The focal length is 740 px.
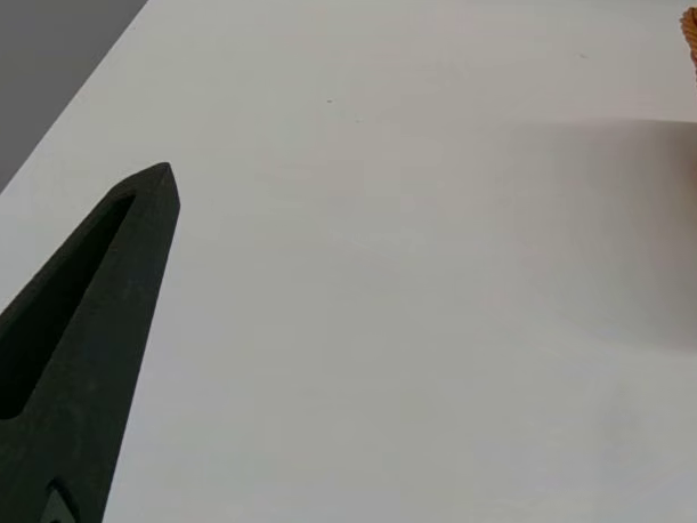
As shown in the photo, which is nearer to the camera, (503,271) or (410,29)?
(503,271)

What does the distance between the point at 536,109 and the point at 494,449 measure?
286mm

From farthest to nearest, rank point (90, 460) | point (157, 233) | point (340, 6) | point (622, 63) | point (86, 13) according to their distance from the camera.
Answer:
1. point (86, 13)
2. point (340, 6)
3. point (622, 63)
4. point (157, 233)
5. point (90, 460)

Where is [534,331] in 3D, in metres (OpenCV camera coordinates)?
(0.094, 0.035, 0.367)

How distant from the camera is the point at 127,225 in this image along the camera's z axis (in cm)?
10.4

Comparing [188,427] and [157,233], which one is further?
[188,427]

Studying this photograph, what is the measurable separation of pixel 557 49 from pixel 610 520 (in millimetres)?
412

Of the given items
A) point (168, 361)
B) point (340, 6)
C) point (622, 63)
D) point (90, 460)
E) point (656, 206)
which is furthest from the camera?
point (340, 6)

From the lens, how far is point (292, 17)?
2.021ft

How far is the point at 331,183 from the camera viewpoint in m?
0.452

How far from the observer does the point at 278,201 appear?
438mm

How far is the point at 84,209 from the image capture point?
1.402 feet

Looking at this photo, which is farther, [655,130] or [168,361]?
[655,130]

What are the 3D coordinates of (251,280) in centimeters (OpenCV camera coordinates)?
(-5.0, 0.9, 39.0)

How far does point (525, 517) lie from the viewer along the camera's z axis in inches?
11.65

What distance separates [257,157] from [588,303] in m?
0.222

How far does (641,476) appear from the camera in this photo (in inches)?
12.14

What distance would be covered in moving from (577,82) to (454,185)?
0.172 meters

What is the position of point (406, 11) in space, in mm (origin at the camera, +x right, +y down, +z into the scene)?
(51, -219, 632)

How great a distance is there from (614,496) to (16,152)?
0.833 m

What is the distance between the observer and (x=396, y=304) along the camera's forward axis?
0.379 m

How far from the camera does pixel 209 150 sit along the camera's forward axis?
474 mm

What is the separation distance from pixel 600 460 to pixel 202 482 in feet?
0.548
